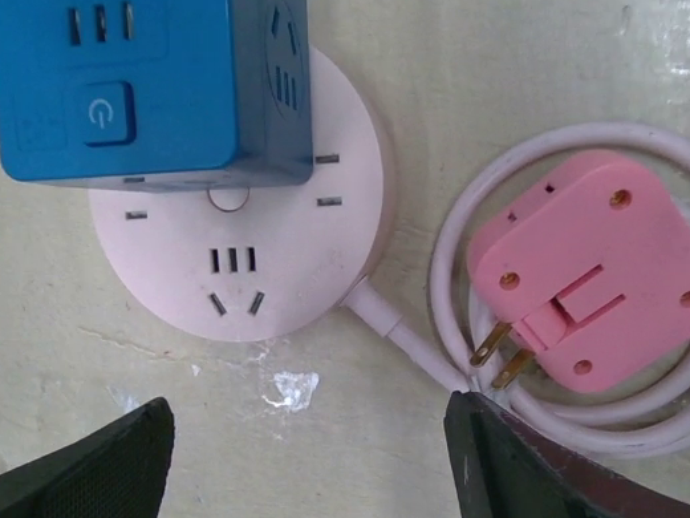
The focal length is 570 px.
**Drawing a vertical divider line midway between the pink plug located at 596,279 and the blue cube socket located at 151,77, which side of it is the pink plug located at 596,279 on, right or left?**
right

**To line the blue cube socket located at 151,77 up vertically with the pink plug located at 596,279 in the picture, must the blue cube socket located at 151,77 slide to the right?**
yes

